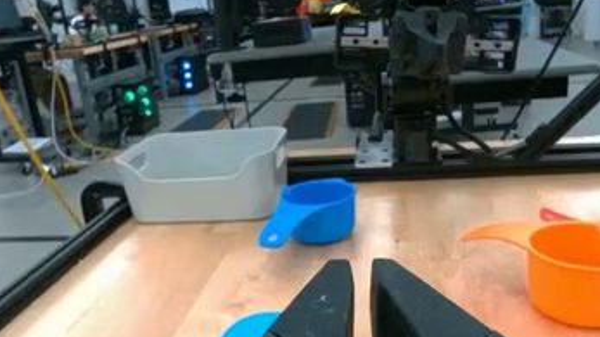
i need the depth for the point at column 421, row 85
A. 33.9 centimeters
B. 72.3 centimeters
B
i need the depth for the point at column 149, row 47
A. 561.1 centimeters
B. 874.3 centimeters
A
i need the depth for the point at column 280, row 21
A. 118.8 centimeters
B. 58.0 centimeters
A
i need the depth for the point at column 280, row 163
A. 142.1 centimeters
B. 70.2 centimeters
B
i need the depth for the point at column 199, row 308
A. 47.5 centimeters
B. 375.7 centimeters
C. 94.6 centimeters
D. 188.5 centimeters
A
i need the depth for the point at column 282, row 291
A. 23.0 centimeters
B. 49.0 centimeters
B
